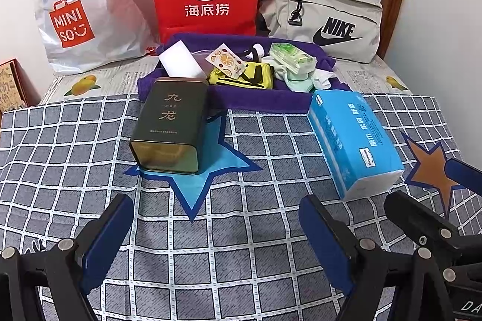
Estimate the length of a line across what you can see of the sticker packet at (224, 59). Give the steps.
Actual size ~ 6.3 cm
Opposite edges: (213, 50), (241, 74)
Apparent size = sqrt((241 - 213)**2 + (74 - 50)**2) = 37 px
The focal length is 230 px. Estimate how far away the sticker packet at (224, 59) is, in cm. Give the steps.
Depth = focal length * actual size / apparent size = 230 * 6.3 / 37 = 39.2 cm
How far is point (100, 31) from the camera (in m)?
0.371
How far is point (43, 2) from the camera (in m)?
0.290
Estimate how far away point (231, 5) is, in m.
0.439
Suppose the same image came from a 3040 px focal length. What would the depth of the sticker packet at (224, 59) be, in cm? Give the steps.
Depth = focal length * actual size / apparent size = 3040 * 6.3 / 37 = 517.6 cm
